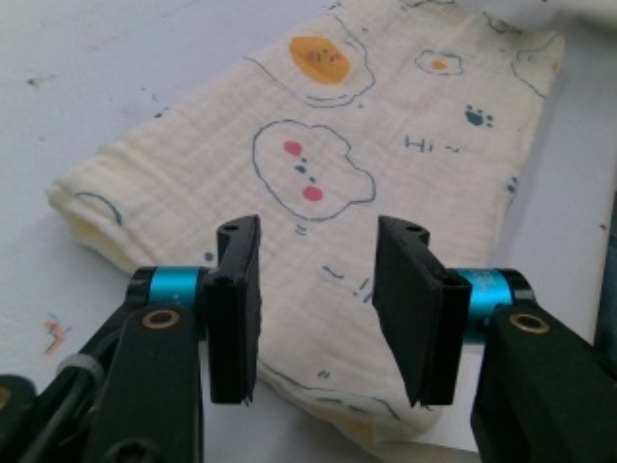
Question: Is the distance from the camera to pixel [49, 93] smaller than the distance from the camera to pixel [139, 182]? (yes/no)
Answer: no

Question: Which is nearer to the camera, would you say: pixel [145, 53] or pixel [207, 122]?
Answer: pixel [207, 122]

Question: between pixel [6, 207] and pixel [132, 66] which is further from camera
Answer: pixel [132, 66]

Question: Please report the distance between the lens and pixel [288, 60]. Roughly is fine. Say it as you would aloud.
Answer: two hundred twelve millimetres

